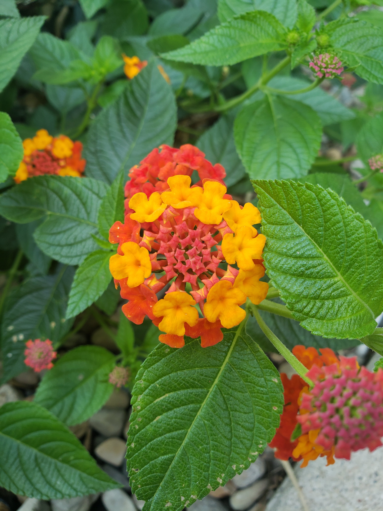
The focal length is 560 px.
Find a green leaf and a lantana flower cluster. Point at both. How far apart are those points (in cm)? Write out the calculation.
Green leaf: pixel (234, 41), depth ≈ 16.7 cm
Lantana flower cluster: pixel (186, 248), depth ≈ 13.6 cm
Gap in the image plane ≈ 6.4 cm
Depth gap = 16.7 − 13.6 = 3.1 cm
Distance = √(gap in the image plane² + depth gap²) = √(6.4² + 3.1²) = 7.1 cm
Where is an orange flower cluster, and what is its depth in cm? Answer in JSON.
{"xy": [50, 157], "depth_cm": 20.4}
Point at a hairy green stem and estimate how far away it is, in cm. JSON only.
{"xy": [281, 347], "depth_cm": 13.9}
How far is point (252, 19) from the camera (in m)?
0.166
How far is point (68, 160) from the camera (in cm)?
20.4
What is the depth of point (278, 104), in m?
0.192
